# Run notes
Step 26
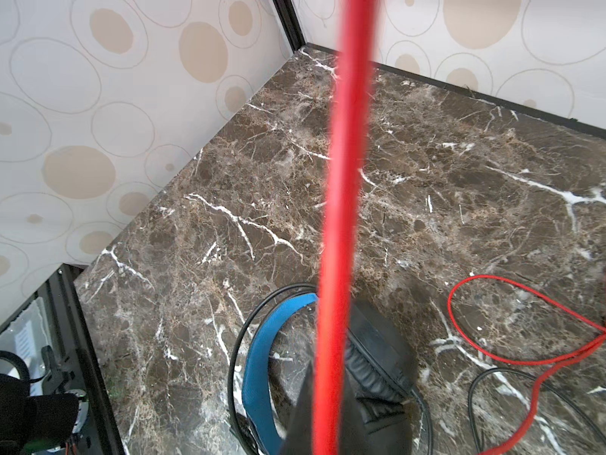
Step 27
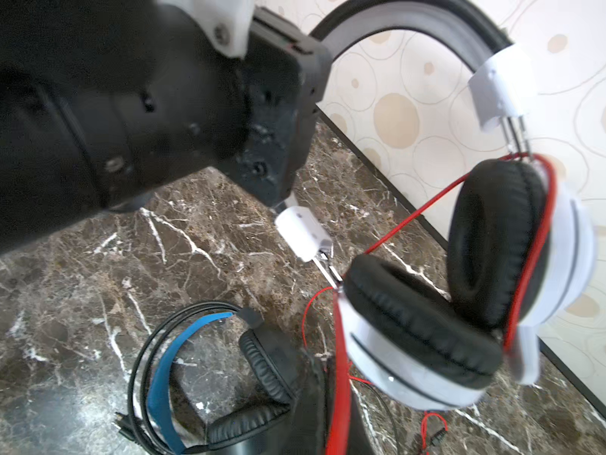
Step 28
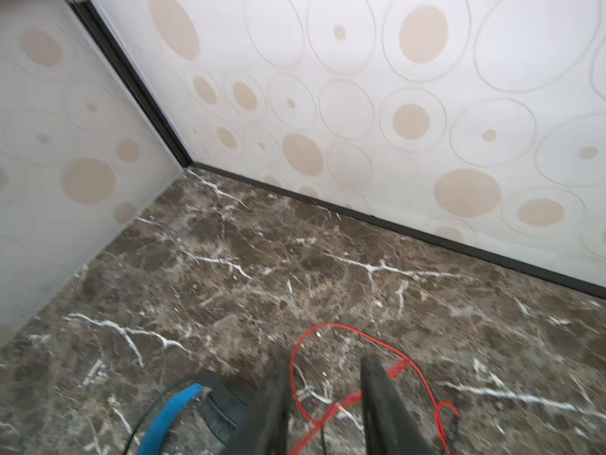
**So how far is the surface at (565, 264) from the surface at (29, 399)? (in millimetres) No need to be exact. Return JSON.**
{"estimate_mm": 954}

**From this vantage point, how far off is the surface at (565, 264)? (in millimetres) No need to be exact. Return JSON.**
{"estimate_mm": 404}

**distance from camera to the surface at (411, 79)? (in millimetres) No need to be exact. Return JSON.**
{"estimate_mm": 339}

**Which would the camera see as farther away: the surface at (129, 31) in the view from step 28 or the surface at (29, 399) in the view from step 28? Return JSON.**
{"estimate": "surface at (129, 31) in the view from step 28"}

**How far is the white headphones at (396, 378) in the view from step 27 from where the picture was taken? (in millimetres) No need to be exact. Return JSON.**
{"estimate_mm": 130}

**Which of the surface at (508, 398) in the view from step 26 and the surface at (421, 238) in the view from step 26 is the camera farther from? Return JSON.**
{"estimate": "surface at (421, 238) in the view from step 26"}

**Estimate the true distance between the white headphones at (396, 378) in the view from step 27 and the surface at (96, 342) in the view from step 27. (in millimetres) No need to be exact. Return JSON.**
{"estimate_mm": 428}

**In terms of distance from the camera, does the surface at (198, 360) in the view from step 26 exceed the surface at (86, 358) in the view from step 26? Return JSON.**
{"estimate": false}

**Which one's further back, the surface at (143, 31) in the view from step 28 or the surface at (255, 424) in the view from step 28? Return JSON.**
{"estimate": "surface at (143, 31) in the view from step 28"}

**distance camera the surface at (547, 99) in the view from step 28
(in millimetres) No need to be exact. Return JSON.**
{"estimate_mm": 272}

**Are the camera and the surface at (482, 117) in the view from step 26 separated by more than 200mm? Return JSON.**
{"estimate": true}

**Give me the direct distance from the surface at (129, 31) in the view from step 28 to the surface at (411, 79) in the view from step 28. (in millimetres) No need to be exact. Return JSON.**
{"estimate_mm": 589}

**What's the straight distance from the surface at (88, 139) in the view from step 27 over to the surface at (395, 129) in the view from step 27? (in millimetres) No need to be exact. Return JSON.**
{"estimate_mm": 518}

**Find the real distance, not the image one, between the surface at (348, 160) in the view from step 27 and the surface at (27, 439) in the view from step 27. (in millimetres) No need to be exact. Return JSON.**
{"estimate_mm": 613}

